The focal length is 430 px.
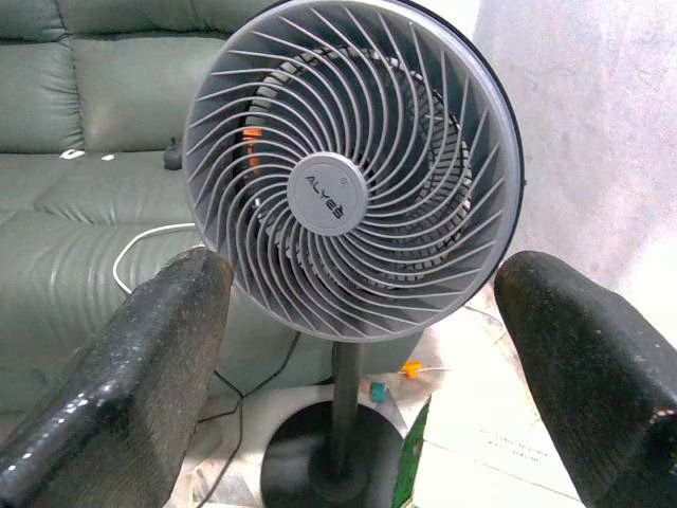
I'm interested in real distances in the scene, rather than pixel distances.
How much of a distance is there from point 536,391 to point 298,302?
0.897ft

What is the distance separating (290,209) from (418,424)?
1.909 ft

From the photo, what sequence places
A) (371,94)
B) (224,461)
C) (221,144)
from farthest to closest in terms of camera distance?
(224,461)
(221,144)
(371,94)

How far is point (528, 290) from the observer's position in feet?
0.288

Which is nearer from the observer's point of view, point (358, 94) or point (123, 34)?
point (358, 94)

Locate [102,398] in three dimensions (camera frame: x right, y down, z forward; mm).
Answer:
(-31, 19, 55)

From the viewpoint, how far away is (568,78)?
0.855m

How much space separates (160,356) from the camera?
0.064m

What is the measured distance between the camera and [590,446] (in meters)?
0.068

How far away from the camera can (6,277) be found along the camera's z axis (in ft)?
1.981

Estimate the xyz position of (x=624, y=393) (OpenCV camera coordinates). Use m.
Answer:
(0.040, 0.020, 0.060)

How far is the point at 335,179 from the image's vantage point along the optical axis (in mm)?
283

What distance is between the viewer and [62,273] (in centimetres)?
61.1

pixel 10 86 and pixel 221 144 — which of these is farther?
pixel 10 86

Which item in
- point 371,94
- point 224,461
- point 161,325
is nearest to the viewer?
point 161,325

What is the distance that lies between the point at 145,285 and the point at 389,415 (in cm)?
90.2

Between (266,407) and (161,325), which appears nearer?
(161,325)

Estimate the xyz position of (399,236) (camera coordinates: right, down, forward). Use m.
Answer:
(0.040, -0.008, 0.290)

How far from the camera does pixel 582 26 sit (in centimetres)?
81.1

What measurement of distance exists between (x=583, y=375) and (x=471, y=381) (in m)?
0.975

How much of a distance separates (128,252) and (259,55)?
46.7 centimetres

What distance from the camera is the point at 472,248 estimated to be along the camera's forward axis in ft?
0.914

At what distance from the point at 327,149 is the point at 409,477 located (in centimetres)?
58.6
